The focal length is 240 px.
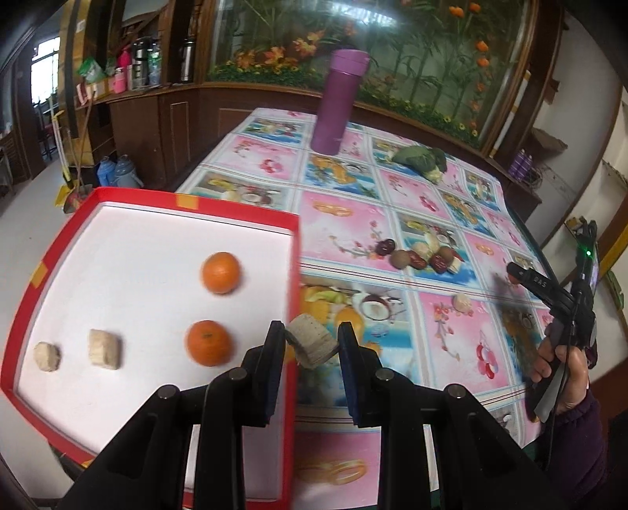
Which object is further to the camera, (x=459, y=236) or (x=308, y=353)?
(x=459, y=236)

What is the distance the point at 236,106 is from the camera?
1.078 m

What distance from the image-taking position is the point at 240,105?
1077 millimetres

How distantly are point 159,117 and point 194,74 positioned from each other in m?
0.314

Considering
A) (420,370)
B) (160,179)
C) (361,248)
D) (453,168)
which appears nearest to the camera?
(420,370)

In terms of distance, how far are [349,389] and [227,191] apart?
290mm

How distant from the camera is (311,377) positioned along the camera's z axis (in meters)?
0.174

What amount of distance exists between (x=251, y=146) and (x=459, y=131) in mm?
1384

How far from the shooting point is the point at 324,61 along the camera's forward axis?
0.959 m

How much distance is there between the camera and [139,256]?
0.192m

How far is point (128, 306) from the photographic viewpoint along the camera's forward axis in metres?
0.159

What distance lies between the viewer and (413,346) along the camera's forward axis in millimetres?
209

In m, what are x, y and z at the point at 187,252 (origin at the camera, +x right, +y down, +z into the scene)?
(-0.120, -0.013, 0.212)

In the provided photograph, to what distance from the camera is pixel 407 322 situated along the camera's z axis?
227 mm

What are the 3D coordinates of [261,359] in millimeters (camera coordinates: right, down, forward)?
(-20, 37, 88)

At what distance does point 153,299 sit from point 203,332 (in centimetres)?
7.3

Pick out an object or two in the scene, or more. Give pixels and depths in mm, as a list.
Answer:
- purple flask (340, 102): 361 mm
- tan cut chunk (311, 340): 108 mm
- bench (451, 345): 217 mm
- red tray (293, 298): 194 mm

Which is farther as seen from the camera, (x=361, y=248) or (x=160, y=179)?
(x=160, y=179)
